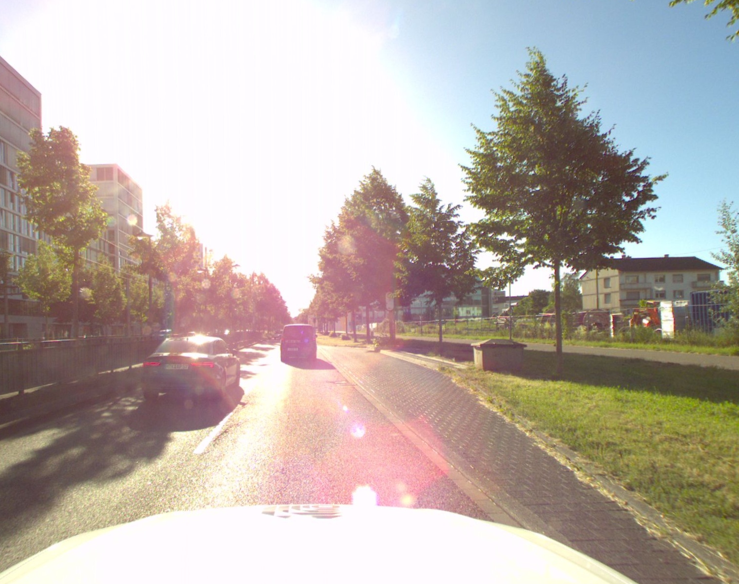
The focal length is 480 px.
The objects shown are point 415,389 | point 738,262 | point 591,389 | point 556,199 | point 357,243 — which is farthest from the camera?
point 357,243

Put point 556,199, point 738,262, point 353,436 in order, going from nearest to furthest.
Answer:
point 353,436 < point 556,199 < point 738,262

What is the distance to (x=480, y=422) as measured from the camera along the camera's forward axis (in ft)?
24.4

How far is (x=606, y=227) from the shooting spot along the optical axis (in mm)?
10814

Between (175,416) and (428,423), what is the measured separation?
4318 millimetres

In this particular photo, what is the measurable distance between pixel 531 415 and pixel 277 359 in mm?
17719

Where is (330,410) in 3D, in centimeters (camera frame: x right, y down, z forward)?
(-79, 220, 878)

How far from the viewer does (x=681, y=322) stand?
2615 cm

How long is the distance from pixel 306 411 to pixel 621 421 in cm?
487

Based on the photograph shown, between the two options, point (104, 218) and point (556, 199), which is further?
point (556, 199)

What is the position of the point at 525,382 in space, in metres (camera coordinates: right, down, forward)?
(3.35, 2.01, 11.17)

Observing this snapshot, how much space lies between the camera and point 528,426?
693 cm

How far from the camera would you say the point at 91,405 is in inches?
347

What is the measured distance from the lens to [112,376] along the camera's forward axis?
1144 cm

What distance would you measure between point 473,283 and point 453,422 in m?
15.4

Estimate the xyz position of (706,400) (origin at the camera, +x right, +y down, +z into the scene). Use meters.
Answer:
(5.67, 1.88, 9.15)

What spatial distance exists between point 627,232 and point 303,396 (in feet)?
25.6

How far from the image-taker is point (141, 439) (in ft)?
20.2

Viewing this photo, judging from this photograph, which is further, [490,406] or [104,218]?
[104,218]

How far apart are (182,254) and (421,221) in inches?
425

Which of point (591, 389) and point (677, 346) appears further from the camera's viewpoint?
point (677, 346)

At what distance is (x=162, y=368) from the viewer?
871cm

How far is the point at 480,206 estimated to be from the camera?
1255 cm
